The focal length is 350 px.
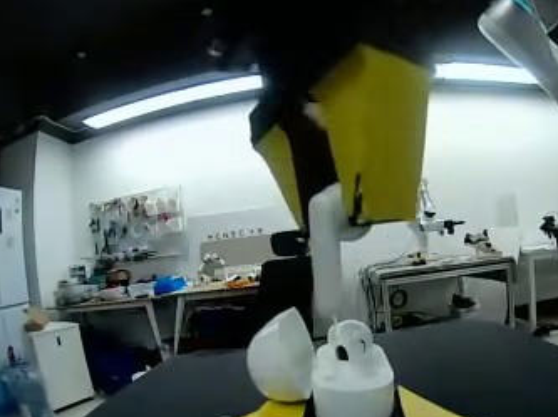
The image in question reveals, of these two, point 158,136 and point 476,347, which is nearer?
point 476,347

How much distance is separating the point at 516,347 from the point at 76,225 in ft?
13.623

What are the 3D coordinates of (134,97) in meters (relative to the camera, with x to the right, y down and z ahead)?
(-1.396, -1.057, 3.050)

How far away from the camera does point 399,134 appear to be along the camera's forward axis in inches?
2.91

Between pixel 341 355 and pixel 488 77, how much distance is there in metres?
3.628

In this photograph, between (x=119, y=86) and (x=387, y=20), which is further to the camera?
(x=119, y=86)

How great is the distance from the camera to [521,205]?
9.198ft

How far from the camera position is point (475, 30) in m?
2.683

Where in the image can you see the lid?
(280, 355)

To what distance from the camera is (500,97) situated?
3.028m

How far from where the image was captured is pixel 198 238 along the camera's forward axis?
325.8cm

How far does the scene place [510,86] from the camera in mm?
3031

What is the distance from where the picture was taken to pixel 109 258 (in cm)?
338.3

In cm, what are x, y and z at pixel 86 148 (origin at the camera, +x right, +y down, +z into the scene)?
(-230.2, -76.4, 370.0)

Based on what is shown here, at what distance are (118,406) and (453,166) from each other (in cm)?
323.5

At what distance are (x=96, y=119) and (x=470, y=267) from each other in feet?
11.703

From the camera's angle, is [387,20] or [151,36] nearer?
[387,20]

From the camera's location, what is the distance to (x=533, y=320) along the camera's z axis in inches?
90.99
